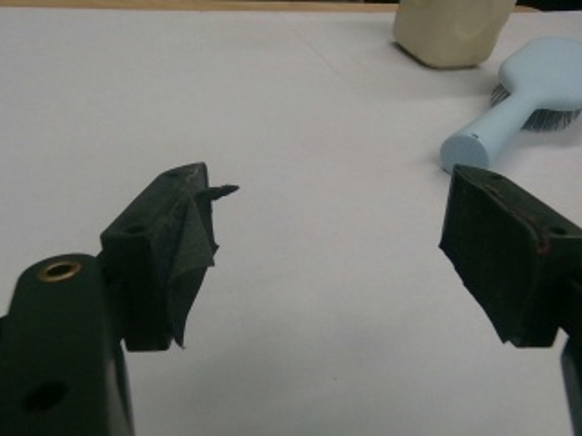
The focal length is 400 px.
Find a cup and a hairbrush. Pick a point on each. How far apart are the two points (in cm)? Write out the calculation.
Cup: at (450, 31), depth ≈ 33.9 cm
Hairbrush: at (531, 99), depth ≈ 27.7 cm
Difference across the image ≈ 8.5 cm
Depth difference = 33.9 - 27.7 = 6.2 cm
Total distance = √(difference across the image² + depth difference²) = √(8.5² + 6.2²) = 10.5 cm
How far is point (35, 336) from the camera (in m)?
0.06
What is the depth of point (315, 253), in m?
0.18
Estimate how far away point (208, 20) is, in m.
0.38
